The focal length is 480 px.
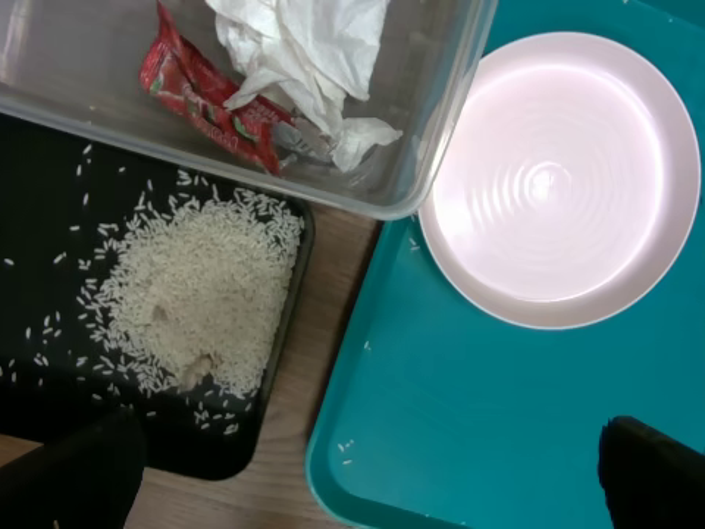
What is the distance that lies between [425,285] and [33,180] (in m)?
0.260

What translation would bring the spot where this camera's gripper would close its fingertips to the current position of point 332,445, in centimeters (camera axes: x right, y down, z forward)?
(-1.8, 9.3, 24.0)

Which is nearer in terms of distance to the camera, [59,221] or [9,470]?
[9,470]

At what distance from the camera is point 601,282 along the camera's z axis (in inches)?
12.72

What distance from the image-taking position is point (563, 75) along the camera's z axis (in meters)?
0.304

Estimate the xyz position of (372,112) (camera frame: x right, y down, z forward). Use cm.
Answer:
(1.3, -9.4, 29.5)

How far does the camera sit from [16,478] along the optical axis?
6.6cm

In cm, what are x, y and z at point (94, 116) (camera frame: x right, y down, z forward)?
(-15.7, -9.0, 29.7)

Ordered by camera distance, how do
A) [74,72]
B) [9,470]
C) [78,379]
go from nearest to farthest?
[9,470], [74,72], [78,379]

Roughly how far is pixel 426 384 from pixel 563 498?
14.1cm

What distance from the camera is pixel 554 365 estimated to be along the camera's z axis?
0.332 meters

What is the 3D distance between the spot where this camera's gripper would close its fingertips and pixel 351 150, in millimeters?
210

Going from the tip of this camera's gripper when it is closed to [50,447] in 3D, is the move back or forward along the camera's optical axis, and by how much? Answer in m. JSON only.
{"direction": "back", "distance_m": 0.020}

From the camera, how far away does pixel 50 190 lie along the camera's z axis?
30.9cm

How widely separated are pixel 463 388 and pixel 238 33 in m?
0.264

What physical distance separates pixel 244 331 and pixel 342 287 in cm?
7.2

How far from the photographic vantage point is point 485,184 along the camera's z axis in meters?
0.312

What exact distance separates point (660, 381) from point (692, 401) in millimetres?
32

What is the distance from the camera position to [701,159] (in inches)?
12.44

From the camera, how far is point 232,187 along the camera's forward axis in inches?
12.21

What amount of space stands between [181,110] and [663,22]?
0.311 m

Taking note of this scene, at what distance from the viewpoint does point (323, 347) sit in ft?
1.075

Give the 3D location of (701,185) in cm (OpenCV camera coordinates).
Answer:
(24.4, -5.5, 31.8)

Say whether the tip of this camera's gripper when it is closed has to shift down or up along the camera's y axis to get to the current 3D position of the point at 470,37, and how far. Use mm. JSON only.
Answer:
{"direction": "up", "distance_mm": 131}

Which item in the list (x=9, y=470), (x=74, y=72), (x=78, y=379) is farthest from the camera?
(x=78, y=379)

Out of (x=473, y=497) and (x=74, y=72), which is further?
(x=473, y=497)

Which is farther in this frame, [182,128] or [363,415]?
[363,415]
